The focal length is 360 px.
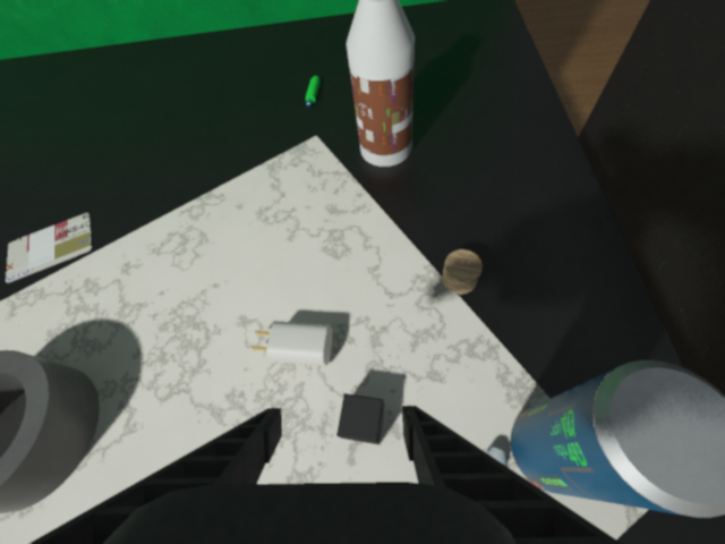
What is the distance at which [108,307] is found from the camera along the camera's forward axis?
0.34 m

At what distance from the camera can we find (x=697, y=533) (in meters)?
0.22

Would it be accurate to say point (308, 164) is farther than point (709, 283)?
No

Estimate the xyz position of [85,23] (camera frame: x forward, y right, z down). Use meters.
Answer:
(0.543, -0.413, -0.371)

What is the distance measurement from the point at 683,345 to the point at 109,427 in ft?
2.37

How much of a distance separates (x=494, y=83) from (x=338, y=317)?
34.1cm

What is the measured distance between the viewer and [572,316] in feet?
0.96

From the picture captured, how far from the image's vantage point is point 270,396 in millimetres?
284

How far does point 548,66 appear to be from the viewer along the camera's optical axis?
58.49 inches

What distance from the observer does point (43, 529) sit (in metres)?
0.26

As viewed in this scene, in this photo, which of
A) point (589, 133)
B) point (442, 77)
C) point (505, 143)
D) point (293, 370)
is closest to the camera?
point (293, 370)

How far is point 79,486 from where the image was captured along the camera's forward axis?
267mm

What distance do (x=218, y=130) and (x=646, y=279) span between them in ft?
2.28

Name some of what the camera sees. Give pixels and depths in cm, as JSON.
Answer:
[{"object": "cylinder", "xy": [461, 271], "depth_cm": 29.2}, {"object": "plug", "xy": [298, 343], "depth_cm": 27.6}, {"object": "can", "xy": [630, 441], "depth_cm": 13.1}, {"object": "block", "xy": [360, 418], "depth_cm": 24.4}, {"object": "card", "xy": [48, 247], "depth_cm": 38.0}, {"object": "bottle", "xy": [382, 79], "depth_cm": 30.2}]

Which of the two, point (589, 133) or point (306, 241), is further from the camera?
point (589, 133)

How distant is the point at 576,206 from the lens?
341 mm

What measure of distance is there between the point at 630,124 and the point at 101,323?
803 mm

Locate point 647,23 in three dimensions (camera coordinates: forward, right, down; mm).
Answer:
(560, 438, -382)
